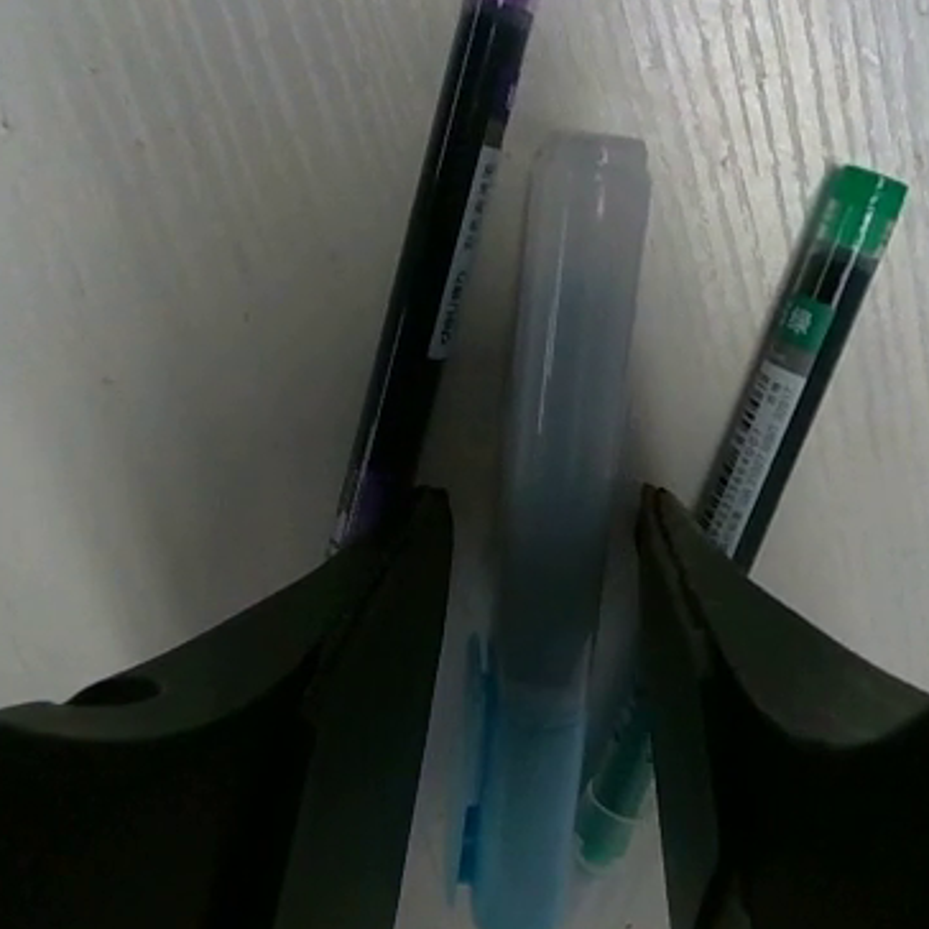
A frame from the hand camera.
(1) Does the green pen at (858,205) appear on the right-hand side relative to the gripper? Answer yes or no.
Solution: Yes
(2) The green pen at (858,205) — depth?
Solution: ~136 mm
